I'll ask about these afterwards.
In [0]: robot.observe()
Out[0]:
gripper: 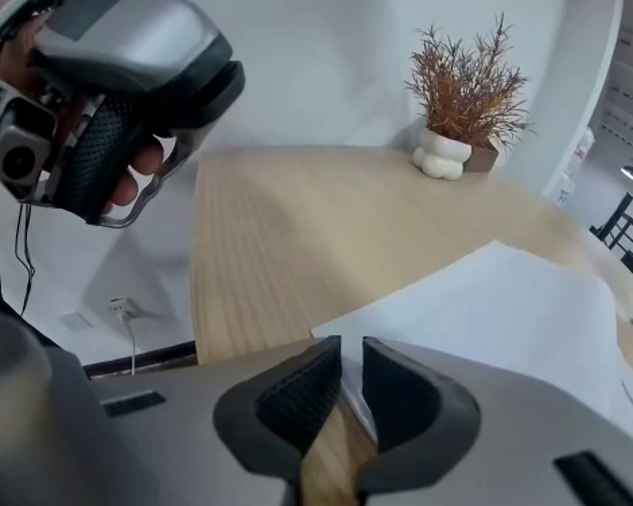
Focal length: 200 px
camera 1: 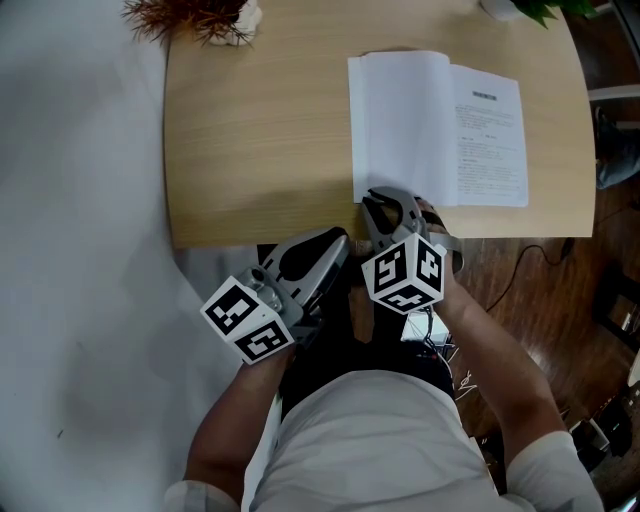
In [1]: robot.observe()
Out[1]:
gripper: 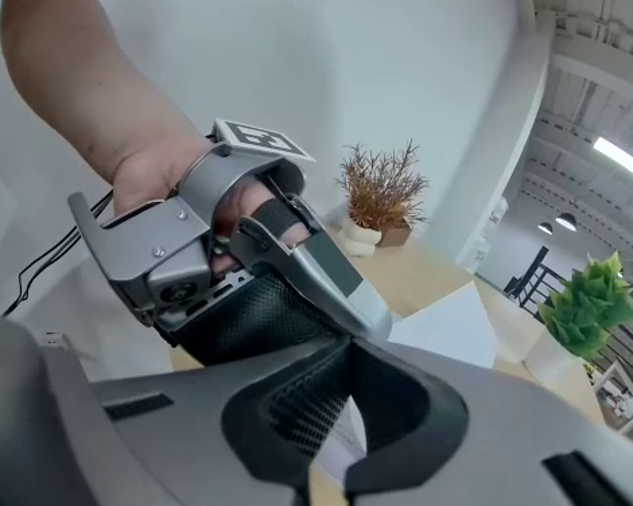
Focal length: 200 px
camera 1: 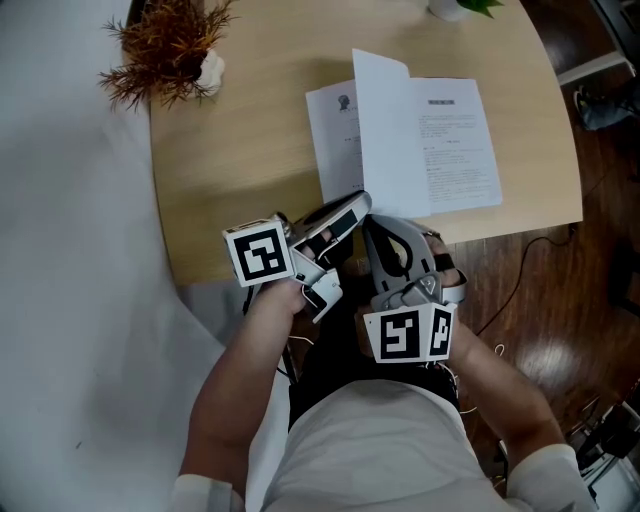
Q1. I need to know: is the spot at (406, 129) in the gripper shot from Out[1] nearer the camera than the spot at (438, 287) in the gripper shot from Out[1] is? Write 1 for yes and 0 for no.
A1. 0

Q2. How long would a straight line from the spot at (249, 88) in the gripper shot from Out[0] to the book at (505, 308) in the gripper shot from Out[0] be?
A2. I'd say 45.9 centimeters.

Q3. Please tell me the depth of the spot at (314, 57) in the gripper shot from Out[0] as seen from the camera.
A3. Somewhere near 27.7 centimeters.

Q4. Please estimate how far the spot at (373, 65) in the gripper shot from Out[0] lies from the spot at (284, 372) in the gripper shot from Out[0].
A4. Just about 50.9 centimeters.

